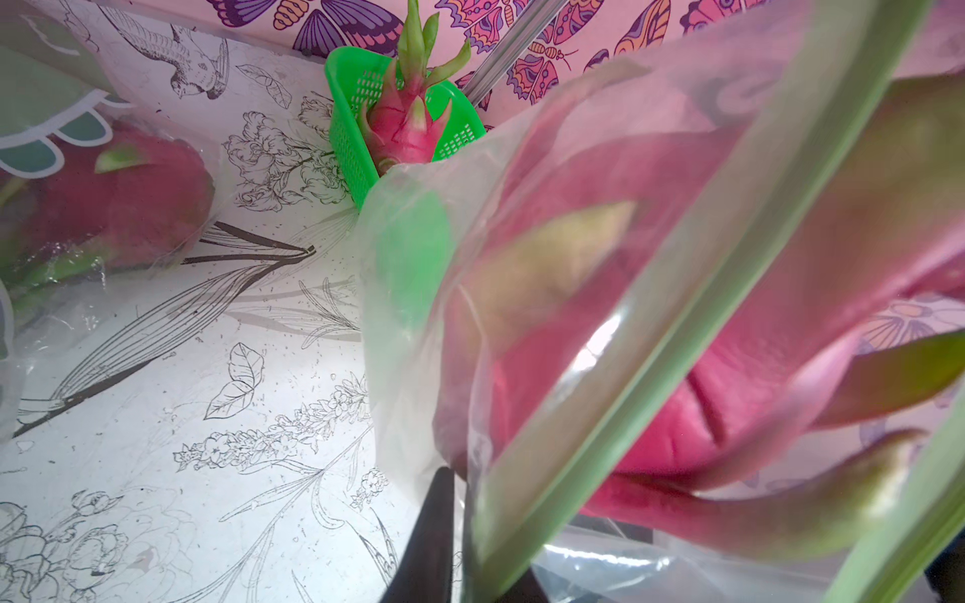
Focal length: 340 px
Prompt: Vertical offset of the bag @ (108, 204) w.r.t. gripper axis, gripper frame.
a: down by 3.8 cm
b: up by 3.8 cm
Response: b: up by 3.8 cm

Prompt: Give the along-axis distance from the fingertip plane to the bag @ (108, 204).
a: 1.6 cm
b: 7.5 cm
c: 16.3 cm
d: 3.5 cm
Response: c: 16.3 cm

Prompt: Advance the TCP 30 cm along its approach direction: would it remain short of the redder dragon fruit @ (400, 130)?
a: Yes
b: No
Response: a: Yes

Prompt: Quick one: lateral offset from the jaws to the redder dragon fruit @ (400, 130)?
a: left by 8.5 cm
b: right by 8.5 cm
Response: a: left by 8.5 cm

